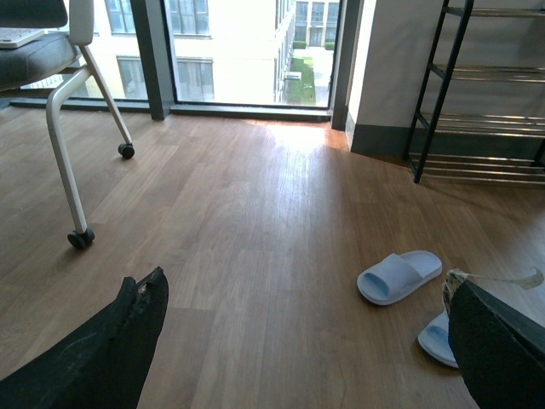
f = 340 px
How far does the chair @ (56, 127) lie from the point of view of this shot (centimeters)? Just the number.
77.8
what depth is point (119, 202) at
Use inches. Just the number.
41.0
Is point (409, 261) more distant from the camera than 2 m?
No
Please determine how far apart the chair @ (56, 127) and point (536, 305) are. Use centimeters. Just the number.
114.1
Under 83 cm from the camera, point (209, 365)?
Yes
